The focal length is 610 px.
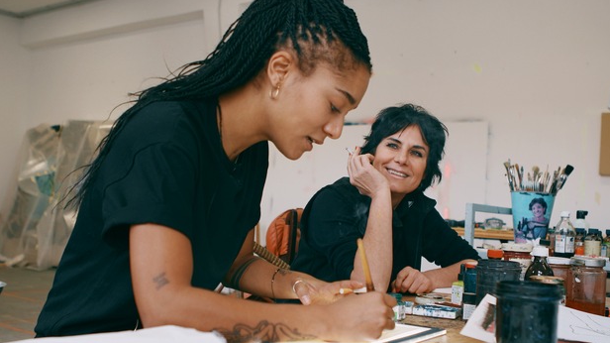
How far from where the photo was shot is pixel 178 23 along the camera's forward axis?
6172mm

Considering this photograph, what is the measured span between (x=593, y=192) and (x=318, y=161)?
213cm

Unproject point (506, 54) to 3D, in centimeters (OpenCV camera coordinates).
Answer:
(145, -85, 440)

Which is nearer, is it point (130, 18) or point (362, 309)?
point (362, 309)

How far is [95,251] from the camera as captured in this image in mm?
1149

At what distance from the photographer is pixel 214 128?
3.94 ft

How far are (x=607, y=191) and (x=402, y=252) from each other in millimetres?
2464

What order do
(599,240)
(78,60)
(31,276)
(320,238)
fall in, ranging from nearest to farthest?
(320,238) → (599,240) → (31,276) → (78,60)

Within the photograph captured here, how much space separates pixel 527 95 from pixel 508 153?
0.42 metres

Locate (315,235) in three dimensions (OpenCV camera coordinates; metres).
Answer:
(0.04, 0.22, 2.08)

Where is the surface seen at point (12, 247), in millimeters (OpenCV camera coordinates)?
(-3383, 876, 6922)

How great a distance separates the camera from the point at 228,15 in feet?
18.2

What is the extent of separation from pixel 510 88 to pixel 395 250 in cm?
260

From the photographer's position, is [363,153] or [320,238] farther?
[363,153]

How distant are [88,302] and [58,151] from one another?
6.18 metres

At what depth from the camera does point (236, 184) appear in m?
1.29

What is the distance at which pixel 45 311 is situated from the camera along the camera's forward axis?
3.88ft

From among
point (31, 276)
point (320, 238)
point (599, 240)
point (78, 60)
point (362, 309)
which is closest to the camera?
point (362, 309)

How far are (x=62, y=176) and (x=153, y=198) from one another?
6.14 metres

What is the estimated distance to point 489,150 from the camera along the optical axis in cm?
444

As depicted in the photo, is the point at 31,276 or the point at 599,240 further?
the point at 31,276

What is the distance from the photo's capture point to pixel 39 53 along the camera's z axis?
7.50 m

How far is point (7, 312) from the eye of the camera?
429 centimetres
